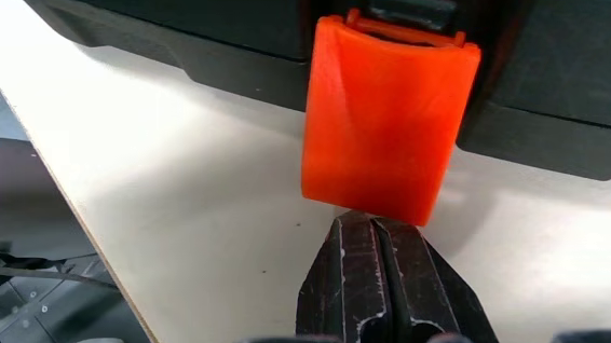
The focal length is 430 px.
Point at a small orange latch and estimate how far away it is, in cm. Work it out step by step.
Location: (390, 84)
Edges: (307, 96), (457, 133)
Apparent size = sqrt((457 - 307)^2 + (133 - 96)^2) = 154 px
Actual size: about 2.8 cm
Distance = focal length * actual size / apparent size = 430 * 2.8 / 154 = 7.8 cm
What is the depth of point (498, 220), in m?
0.109
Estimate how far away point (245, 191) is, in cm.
11.5
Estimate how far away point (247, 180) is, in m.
0.116
